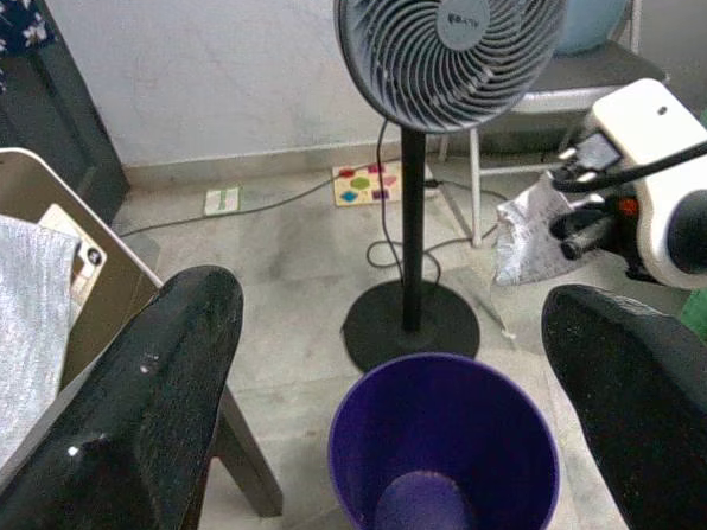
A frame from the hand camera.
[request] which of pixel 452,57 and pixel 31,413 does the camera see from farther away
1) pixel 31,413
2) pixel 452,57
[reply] 2)
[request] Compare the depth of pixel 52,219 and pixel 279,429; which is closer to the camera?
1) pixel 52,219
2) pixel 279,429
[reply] 1)
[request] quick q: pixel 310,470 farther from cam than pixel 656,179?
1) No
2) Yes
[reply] 2)
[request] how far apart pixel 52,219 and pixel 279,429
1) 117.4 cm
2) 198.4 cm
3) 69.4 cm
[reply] 3)
